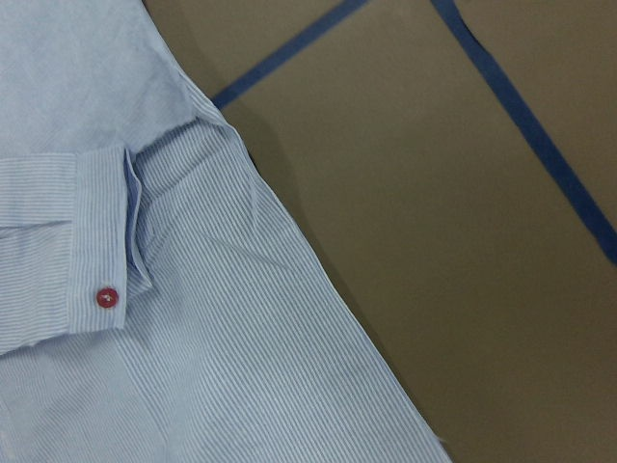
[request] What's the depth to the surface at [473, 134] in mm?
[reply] Approx. 231 millimetres
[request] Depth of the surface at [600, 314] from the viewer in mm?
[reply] Approx. 212 millimetres
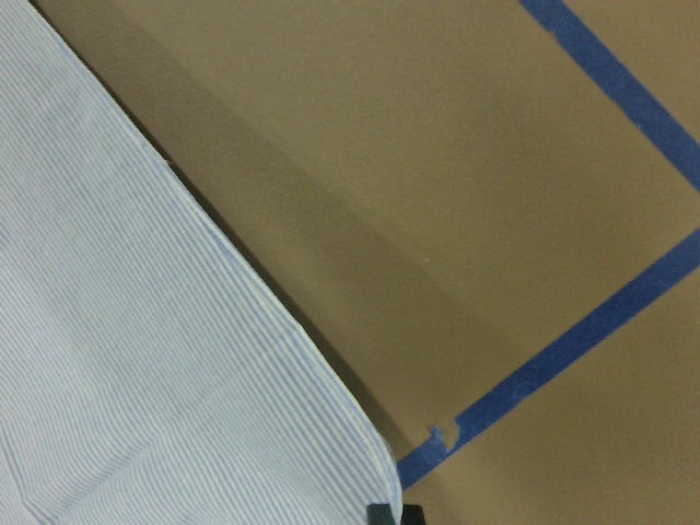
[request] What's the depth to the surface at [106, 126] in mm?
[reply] Approx. 206 millimetres
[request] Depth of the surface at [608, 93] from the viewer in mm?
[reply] Approx. 169 millimetres
